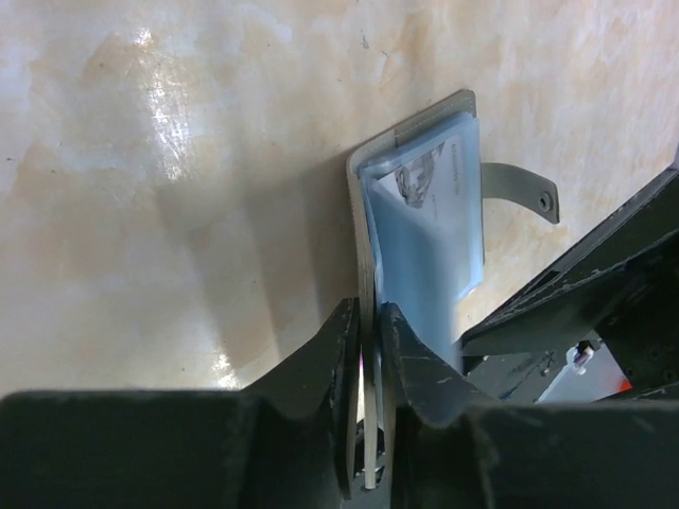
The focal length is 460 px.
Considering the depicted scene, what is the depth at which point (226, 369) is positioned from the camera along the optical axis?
167 mm

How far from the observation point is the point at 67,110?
11.2 centimetres

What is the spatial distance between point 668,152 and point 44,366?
67.2 cm

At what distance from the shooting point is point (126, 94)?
119 millimetres

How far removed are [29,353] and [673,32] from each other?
1.838 feet

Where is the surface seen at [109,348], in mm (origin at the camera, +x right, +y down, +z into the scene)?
(-66, 27, 135)

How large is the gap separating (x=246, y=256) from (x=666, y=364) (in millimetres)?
166

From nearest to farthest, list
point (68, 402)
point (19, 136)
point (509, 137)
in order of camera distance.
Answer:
point (68, 402), point (19, 136), point (509, 137)

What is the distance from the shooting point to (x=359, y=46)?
0.545ft

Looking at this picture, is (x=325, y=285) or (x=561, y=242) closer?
(x=325, y=285)

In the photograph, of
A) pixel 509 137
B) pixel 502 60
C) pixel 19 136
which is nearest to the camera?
pixel 19 136

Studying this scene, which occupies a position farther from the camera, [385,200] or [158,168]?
[385,200]

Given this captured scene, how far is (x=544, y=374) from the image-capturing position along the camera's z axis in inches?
16.41

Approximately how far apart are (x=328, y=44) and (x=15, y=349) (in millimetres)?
129

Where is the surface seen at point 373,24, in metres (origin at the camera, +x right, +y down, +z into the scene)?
(0.013, -0.085, 0.168)

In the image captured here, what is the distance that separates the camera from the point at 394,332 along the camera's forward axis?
0.395 ft

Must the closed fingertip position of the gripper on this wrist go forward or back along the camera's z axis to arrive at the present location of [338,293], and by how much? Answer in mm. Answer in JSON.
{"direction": "forward", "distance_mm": 48}

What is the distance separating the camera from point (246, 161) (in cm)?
14.8

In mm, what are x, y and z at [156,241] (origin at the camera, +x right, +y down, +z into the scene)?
(-53, -4, 136)

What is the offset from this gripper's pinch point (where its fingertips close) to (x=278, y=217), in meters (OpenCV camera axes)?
(-0.030, -0.032, 0.014)

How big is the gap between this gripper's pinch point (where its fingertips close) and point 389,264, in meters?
0.03

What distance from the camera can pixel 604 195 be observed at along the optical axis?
1.364ft

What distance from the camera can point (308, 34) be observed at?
0.15 meters

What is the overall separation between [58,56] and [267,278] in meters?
0.09

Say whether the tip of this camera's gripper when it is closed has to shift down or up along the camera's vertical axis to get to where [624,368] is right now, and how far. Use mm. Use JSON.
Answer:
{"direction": "down", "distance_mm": 30}

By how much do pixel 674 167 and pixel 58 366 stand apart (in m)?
0.73

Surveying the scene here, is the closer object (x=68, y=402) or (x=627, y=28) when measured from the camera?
(x=68, y=402)
